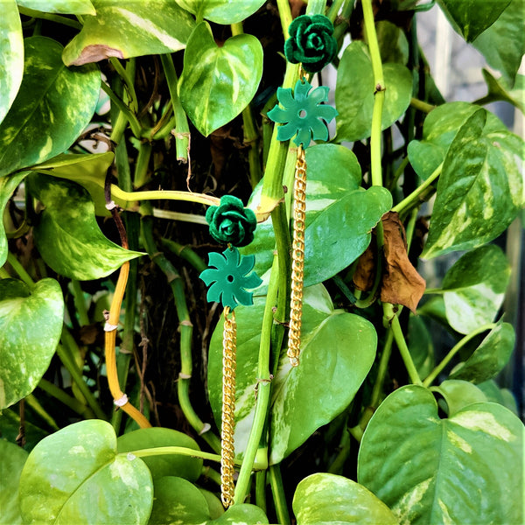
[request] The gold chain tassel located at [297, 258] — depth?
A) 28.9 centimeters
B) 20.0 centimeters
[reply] A)
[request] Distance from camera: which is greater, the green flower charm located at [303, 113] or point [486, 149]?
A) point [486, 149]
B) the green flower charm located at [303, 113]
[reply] A)
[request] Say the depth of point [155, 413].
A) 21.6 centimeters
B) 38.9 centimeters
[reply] B)
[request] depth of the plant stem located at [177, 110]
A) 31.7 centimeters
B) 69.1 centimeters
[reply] A)
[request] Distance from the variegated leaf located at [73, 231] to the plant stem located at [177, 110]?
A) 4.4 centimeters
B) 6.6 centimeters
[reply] B)
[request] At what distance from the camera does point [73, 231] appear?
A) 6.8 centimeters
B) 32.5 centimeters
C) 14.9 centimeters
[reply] B)
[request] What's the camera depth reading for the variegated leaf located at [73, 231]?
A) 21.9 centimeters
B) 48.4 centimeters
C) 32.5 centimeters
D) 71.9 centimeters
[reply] C)
